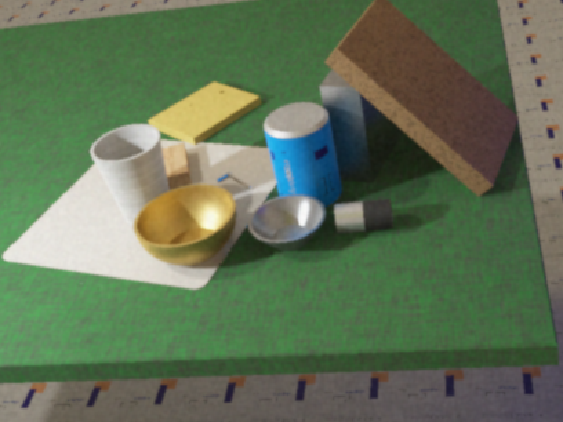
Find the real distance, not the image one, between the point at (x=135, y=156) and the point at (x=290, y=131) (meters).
0.176 meters.
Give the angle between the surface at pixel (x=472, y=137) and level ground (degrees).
45°.
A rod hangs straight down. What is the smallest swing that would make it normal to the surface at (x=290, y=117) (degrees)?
0°.
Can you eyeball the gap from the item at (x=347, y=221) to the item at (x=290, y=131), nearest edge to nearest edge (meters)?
0.029 meters.
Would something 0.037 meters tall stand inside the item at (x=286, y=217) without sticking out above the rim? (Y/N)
N.
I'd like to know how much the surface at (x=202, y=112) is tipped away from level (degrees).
0°.
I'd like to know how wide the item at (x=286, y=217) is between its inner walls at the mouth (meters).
0.079 meters.
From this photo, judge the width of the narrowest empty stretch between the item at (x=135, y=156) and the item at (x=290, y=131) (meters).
0.122 meters.
